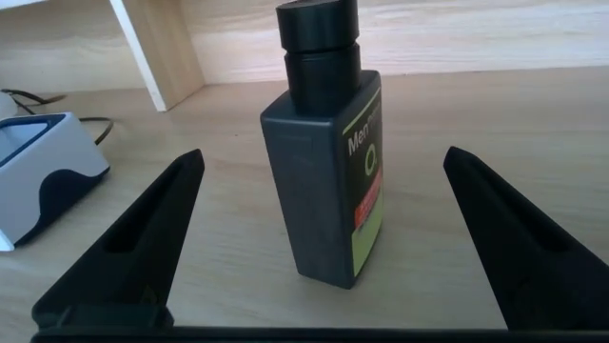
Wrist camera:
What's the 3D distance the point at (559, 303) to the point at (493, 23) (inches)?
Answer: 15.2
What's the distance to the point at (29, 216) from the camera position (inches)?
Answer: 9.7
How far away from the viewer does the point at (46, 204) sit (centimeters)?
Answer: 25.9
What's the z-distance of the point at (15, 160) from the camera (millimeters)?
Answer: 238
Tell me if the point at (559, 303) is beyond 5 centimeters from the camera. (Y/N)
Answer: Y
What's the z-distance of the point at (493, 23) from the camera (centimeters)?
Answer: 35.5
